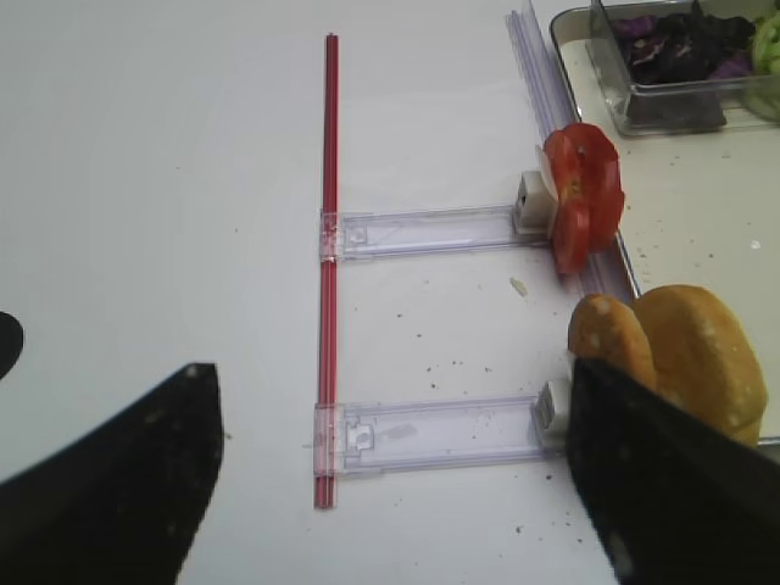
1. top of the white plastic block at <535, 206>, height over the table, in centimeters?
4.7 centimeters
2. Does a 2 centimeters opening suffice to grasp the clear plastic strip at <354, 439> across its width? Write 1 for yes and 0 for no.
0
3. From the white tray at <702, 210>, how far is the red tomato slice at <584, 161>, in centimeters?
10.5 centimeters
